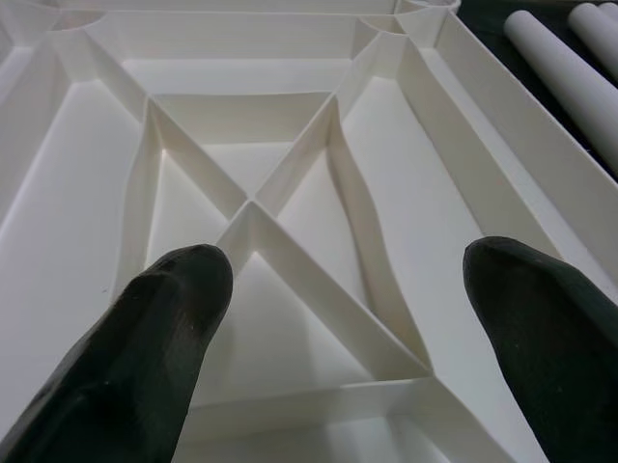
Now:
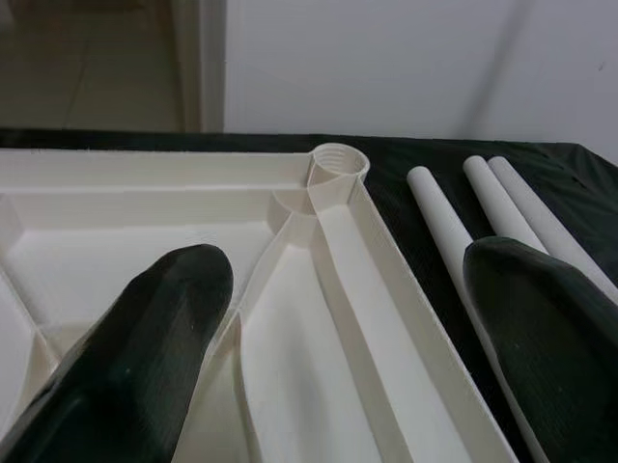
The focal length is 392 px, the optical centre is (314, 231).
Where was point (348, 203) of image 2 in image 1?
[435, 46]
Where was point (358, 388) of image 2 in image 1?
[455, 186]
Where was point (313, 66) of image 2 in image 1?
out of view
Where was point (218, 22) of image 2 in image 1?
out of view
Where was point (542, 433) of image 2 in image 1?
on the gripper
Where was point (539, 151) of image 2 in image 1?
out of view
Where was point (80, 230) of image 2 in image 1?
[175, 58]
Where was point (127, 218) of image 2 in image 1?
[218, 46]
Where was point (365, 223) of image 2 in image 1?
[457, 54]
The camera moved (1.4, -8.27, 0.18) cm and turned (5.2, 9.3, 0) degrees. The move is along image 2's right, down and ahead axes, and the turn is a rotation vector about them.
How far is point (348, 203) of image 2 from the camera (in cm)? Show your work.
Match in image 1: (435, 46)
Lens distortion: small
With the camera's turn undone = (435, 46) rotated by (-5.2, -9.3, 0) degrees = (365, 93)
Disparity in y = 93 - 203 = -110 px
Pixels from centre = 93 - 231 = -138 px
Depth = (focal length * move down - pixels from centre * move ahead) / disparity = (392 * (-8.27) - (-138) * 0.18) / (-110) = (-3241.84 - (-24.84)) / (-110) = -3217 / (-110) = 29.2 cm
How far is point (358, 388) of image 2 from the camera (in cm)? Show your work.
Match in image 1: (455, 186)
Lens distortion: small
With the camera's turn undone = (455, 186) rotated by (-5.2, -9.3, 0) degrees = (386, 223)
Disparity in y = 223 - 388 = -165 px
Pixels from centre = 223 - 231 = -8 px
Depth = (focal length * move down - pixels from centre * move ahead) / disparity = (392 * (-8.27) - (-8) * 0.18) / (-165) = (-3241.84 - (-1.44)) / (-165) = -3240.4 / (-165) = 19.6 cm
